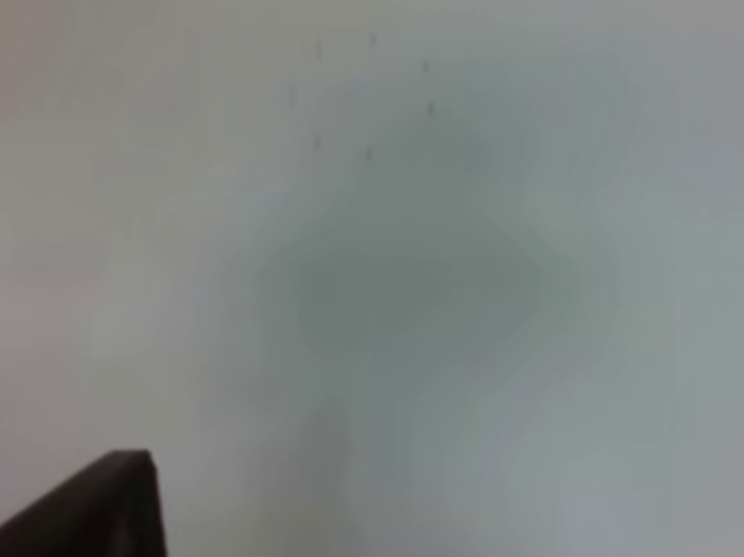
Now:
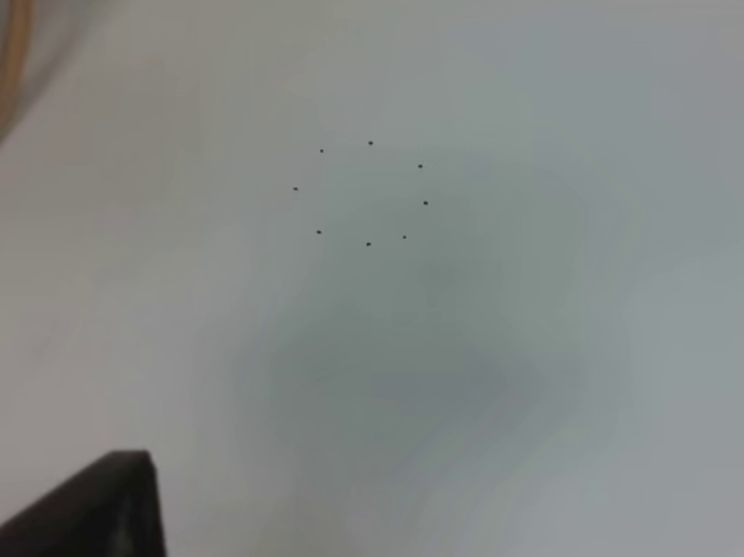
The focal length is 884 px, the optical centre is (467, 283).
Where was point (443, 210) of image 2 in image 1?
[447, 114]
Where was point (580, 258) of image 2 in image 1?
[593, 167]
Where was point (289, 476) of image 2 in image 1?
[286, 402]
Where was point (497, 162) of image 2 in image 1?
[505, 60]
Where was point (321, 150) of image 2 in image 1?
[314, 47]
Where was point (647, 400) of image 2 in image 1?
[661, 322]
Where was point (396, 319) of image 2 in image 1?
[397, 235]
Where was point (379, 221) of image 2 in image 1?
[378, 127]
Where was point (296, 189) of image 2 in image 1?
[288, 92]
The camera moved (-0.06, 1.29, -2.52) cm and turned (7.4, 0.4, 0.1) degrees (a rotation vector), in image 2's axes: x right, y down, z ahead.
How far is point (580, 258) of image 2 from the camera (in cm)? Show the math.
Same point in image 1: (593, 167)
Lens distortion: small
Corrected for the turn = (593, 167) rotated by (-7.4, -0.4, -0.1) degrees = (586, 282)
Disparity in y = 282 - 258 = 24 px
Pixels from centre = 282 - 283 = -1 px
Depth = (focal length * move down - pixels from centre * move ahead) / disparity = (884 * 1.29 - (-1) * (-2.52)) / 24 = (1140.36 - 2.52) / 24 = 1137.84 / 24 = 47.4 cm
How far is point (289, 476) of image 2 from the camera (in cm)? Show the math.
Same point in image 1: (286, 402)
Lens distortion: small
Corrected for the turn = (286, 402) rotated by (-7.4, -0.4, -0.1) degrees = (275, 522)
Disparity in y = 522 - 476 = 46 px
Pixels from centre = 522 - 283 = 239 px
Depth = (focal length * move down - pixels from centre * move ahead) / disparity = (884 * 1.29 - 239 * (-2.52)) / 46 = (1140.36 - (-602.28)) / 46 = 1742.64 / 46 = 37.9 cm
